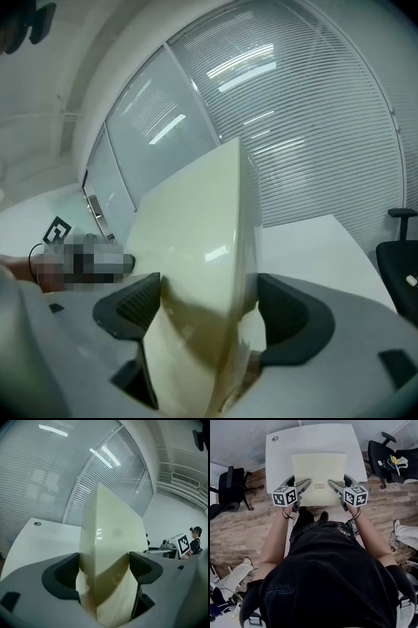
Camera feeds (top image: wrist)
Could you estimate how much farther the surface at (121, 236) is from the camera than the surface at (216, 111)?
100.5 cm

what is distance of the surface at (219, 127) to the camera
63.1 cm

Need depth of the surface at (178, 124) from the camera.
71.0 cm

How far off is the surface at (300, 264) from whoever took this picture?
32.9 cm

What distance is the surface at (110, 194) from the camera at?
134.7 cm

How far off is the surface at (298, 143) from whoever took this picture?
49.2 cm

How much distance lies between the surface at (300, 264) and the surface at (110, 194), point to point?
191.0 cm

